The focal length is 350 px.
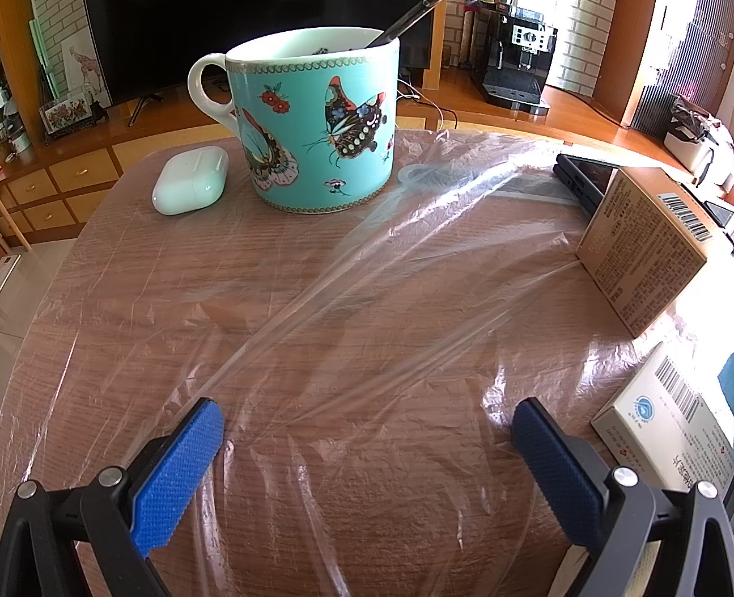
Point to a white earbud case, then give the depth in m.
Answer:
(191,180), 0.170 m

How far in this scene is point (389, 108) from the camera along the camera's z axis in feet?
0.483

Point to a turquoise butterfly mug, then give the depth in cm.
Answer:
(319, 126), 13.5 cm

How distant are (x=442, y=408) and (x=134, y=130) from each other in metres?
1.365

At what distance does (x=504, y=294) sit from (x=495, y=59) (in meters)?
1.096

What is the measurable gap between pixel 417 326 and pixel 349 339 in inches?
1.04

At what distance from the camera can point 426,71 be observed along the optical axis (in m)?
0.953

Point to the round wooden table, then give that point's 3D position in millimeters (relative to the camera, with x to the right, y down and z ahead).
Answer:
(86,278), at (-158, -12, 149)

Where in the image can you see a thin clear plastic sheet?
[382, 302]

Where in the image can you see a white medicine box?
[670, 438]

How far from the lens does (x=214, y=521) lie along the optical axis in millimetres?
87

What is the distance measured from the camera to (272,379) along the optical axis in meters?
0.118

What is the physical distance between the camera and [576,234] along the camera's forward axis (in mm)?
167

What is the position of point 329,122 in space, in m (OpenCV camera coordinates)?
(-0.016, -0.075, 0.134)

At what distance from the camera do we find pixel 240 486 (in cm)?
9.5

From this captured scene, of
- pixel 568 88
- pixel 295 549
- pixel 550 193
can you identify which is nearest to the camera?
pixel 295 549

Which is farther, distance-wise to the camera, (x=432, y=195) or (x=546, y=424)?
(x=432, y=195)

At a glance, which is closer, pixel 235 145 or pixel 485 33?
pixel 235 145

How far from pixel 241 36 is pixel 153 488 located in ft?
4.259

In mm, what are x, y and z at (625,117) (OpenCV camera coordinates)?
(1075, -764, 1004)

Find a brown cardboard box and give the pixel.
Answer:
(648, 245)

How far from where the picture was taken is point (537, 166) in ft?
0.670

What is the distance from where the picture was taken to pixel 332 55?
11.1cm
